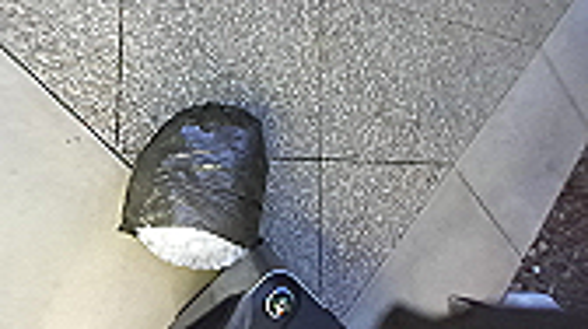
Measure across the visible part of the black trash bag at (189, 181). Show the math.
True size: about 27.4 cm
Edge pixels: (135, 171), (262, 196)
Size in pixels = sqrt((262 - 135)^2 + (196 - 171)^2) = 129 px
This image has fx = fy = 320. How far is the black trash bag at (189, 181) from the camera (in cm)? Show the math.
Distance from the camera = focal length * true size / size in pixels = 320 * 27.4 / 129 = 68.0 cm
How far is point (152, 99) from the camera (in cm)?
81.8
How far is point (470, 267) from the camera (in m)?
1.356
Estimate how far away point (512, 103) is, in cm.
147.0
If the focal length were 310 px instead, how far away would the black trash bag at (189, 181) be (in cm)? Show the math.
Distance from the camera = focal length * true size / size in pixels = 310 * 27.4 / 129 = 65.8 cm
